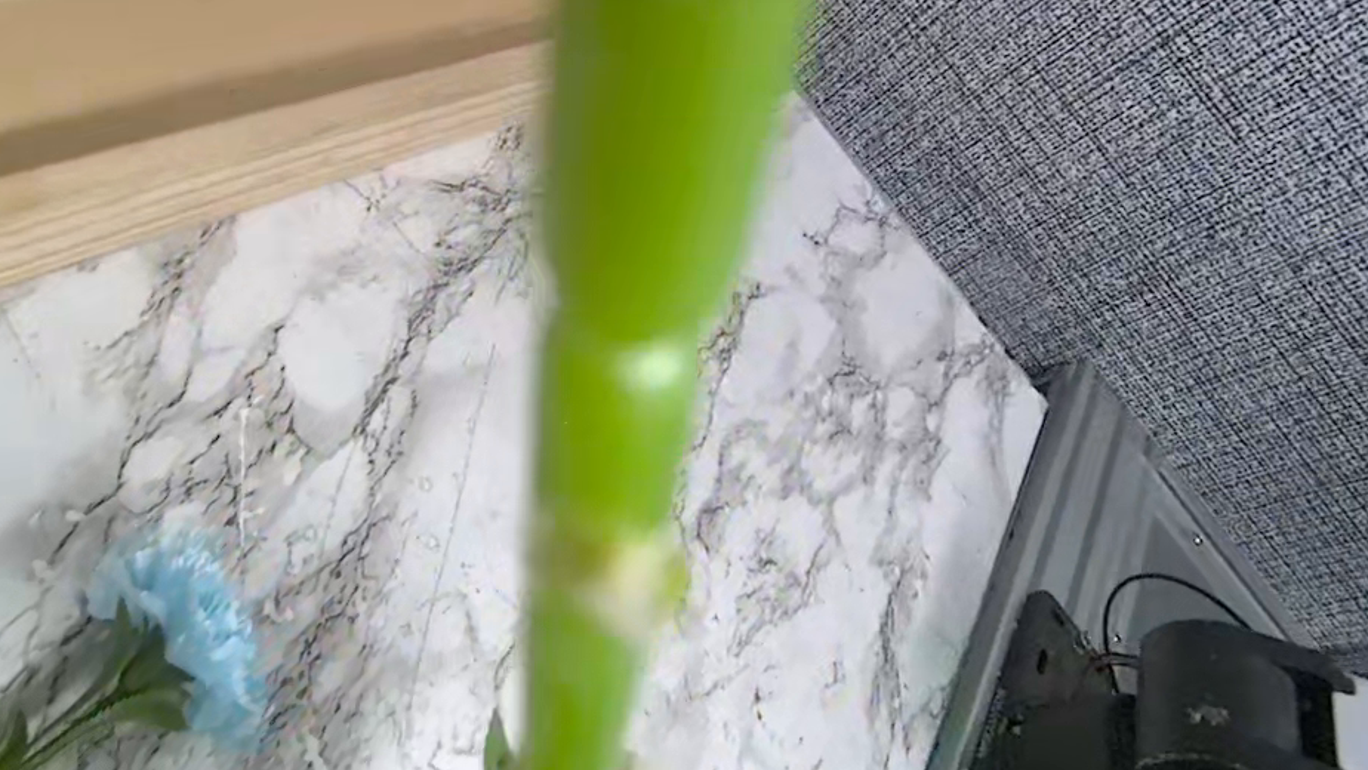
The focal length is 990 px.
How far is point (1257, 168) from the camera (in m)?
0.595
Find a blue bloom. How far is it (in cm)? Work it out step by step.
Pixel: (168, 582)
Endpoints: (126, 553), (266, 714)
Size in the image = sqrt((266 - 126)**2 + (714 - 553)**2) = 213 px
True size ~ 6.1 cm
Distance from the camera = focal length * true size / size in the image = 990 * 6.1 / 213 = 28.4 cm
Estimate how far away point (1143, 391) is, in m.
0.695
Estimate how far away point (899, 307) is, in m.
0.627
